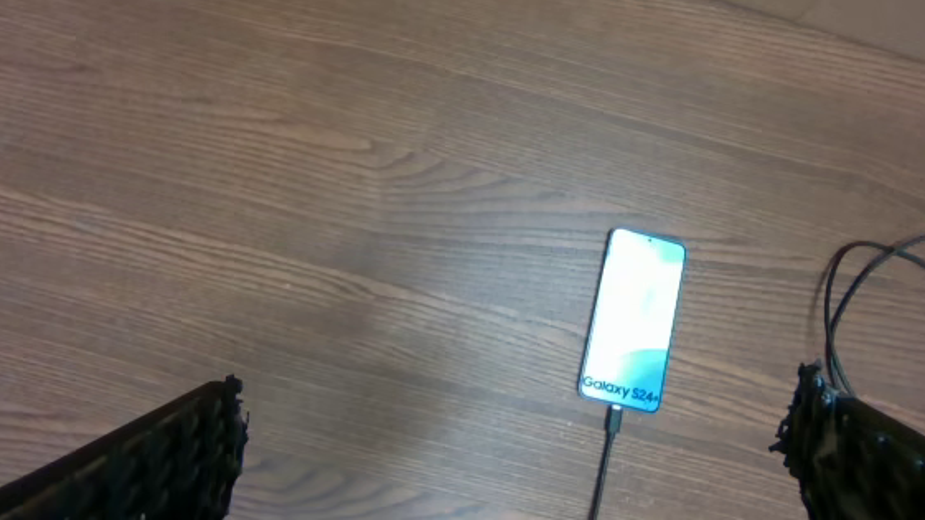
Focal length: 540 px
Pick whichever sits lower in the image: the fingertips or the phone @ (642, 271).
The fingertips
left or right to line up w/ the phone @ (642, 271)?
Right
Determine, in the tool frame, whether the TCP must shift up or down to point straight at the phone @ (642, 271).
Down
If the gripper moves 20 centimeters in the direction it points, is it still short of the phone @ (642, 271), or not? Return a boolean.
True
